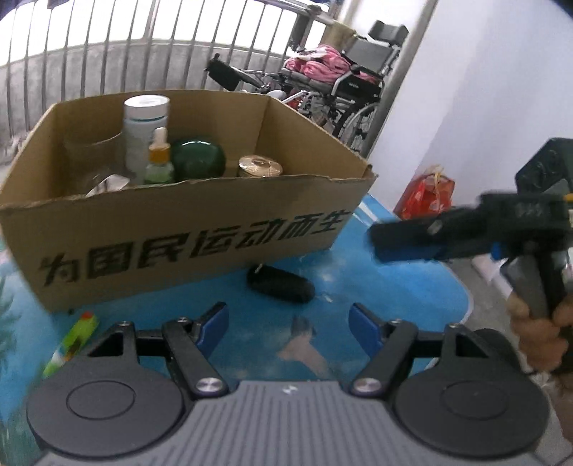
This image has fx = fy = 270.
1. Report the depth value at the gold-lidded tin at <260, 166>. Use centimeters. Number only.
31.2
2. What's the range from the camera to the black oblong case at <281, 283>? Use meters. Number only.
0.235
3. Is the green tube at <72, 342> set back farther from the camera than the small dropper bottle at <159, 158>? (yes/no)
no
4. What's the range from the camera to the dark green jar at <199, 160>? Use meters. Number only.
0.281
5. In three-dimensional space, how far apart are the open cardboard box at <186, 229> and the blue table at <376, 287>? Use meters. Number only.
0.211
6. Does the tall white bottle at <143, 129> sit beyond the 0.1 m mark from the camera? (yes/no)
yes
